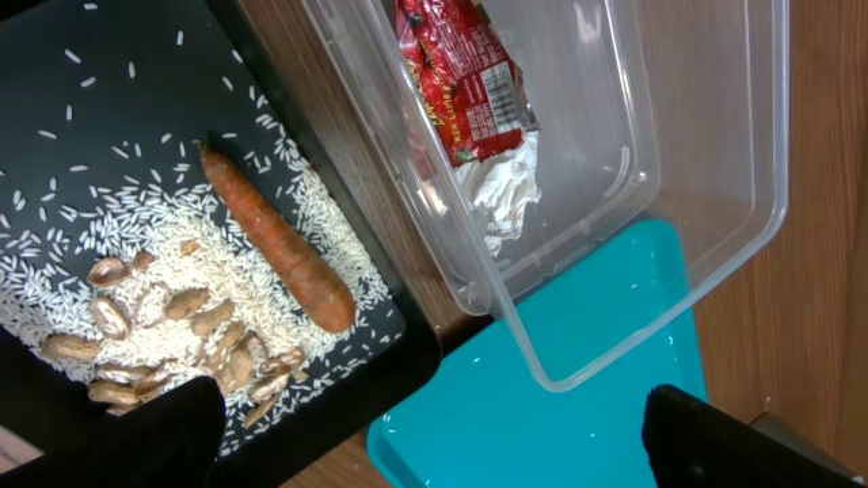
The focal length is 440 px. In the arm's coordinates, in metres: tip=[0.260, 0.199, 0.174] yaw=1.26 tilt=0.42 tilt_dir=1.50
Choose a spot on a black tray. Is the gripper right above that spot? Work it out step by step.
Black tray: at (49, 414)
Going straight down, the gripper lands at: (308, 200)
Offset right in the image ≈ -0.142 m
Offset up in the image ≈ -0.098 m
Image right, in the arm's axes = (cos(yaw), sin(yaw)) = (cos(1.26), sin(1.26)) = (0.306, 0.952)
Image up, in the arm's axes = (-sin(yaw), cos(yaw)) = (-0.952, 0.306)
Move = offset right * image right + offset up * image up = -0.142 * (0.306, 0.952) + (-0.098) * (-0.952, 0.306) = (0.050, -0.165) m
Goal = tip + move = (0.260, 0.199) + (0.050, -0.165) = (0.310, 0.034) m
Distance to move = sqrt(0.050^2 + (-0.165)^2) = 0.172 m
Lined up (within 0.02 m)? 0.172 >= 0.02, so no
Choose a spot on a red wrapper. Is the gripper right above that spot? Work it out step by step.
Red wrapper: at (465, 72)
Going straight down, the gripper lands at: (308, 200)
Offset right in the image ≈ 0.078 m
Offset up in the image ≈ 0.069 m
Image right, in the arm's axes = (cos(yaw), sin(yaw)) = (cos(1.26), sin(1.26)) = (0.306, 0.952)
Image up, in the arm's axes = (-sin(yaw), cos(yaw)) = (-0.952, 0.306)
Move = offset right * image right + offset up * image up = 0.078 * (0.306, 0.952) + 0.069 * (-0.952, 0.306) = (-0.042, 0.095) m
Goal = tip + move = (0.260, 0.199) + (-0.042, 0.095) = (0.218, 0.294) m
Distance to move = sqrt((-0.042)^2 + 0.095^2) = 0.104 m
Lined up (within 0.02 m)? 0.104 >= 0.02, so no
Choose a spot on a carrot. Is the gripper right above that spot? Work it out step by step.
Carrot: at (315, 283)
Going straight down, the gripper lands at: (308, 200)
Offset right in the image ≈ -0.004 m
Offset up in the image ≈ -0.041 m
Image right, in the arm's axes = (cos(yaw), sin(yaw)) = (cos(1.26), sin(1.26)) = (0.306, 0.952)
Image up, in the arm's axes = (-sin(yaw), cos(yaw)) = (-0.952, 0.306)
Move = offset right * image right + offset up * image up = -0.004 * (0.306, 0.952) + (-0.041) * (-0.952, 0.306) = (0.038, -0.016) m
Goal = tip + move = (0.260, 0.199) + (0.038, -0.016) = (0.298, 0.183) m
Distance to move = sqrt(0.038^2 + (-0.016)^2) = 0.041 m
Lined up (within 0.02 m)? 0.041 >= 0.02, so no
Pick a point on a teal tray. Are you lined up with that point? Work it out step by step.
Teal tray: at (483, 431)
Going straight down, the gripper lands at: (308, 200)
Offset right in the image ≈ 0.126 m
Offset up in the image ≈ -0.215 m
Image right, in the arm's axes = (cos(yaw), sin(yaw)) = (cos(1.26), sin(1.26)) = (0.306, 0.952)
Image up, in the arm's axes = (-sin(yaw), cos(yaw)) = (-0.952, 0.306)
Move = offset right * image right + offset up * image up = 0.126 * (0.306, 0.952) + (-0.215) * (-0.952, 0.306) = (0.243, 0.054) m
Goal = tip + move = (0.260, 0.199) + (0.243, 0.054) = (0.503, 0.253) m
Distance to move = sqrt(0.243^2 + 0.054^2) = 0.249 m
Lined up (within 0.02 m)? 0.249 >= 0.02, so no
